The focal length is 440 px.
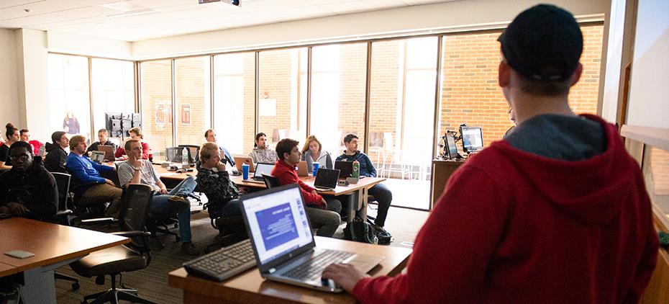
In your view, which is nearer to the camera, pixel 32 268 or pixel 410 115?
pixel 32 268

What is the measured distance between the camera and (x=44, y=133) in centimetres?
894

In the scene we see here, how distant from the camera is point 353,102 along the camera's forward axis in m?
7.81

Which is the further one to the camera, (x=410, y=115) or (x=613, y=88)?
(x=410, y=115)

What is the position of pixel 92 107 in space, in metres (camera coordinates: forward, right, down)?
(9.98, -5.53, -1.01)

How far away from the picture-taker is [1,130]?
8617 mm

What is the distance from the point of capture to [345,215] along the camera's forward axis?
528 centimetres

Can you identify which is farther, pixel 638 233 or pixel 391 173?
pixel 391 173

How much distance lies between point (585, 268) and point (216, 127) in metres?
9.38

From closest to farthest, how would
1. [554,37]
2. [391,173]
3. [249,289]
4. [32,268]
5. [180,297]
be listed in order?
[554,37] < [249,289] < [32,268] < [180,297] < [391,173]

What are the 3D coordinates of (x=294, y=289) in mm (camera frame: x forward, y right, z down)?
(1388, -127, 437)

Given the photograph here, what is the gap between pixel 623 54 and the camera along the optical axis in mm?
3689

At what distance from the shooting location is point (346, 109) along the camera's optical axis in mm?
7930

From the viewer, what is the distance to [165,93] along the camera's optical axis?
33.7 ft

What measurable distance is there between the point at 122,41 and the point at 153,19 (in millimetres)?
2875

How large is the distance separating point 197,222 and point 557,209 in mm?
5838

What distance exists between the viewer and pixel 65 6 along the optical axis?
6828 millimetres

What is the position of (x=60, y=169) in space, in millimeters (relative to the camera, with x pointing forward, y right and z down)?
(5750, -3600, 232)

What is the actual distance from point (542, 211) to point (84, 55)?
10893mm

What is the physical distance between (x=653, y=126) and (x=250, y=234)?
81.8 inches

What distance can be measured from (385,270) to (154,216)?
3671mm

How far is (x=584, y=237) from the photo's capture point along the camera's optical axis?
31.8 inches

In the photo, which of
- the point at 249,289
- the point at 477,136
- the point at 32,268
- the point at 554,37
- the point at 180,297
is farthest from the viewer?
the point at 477,136
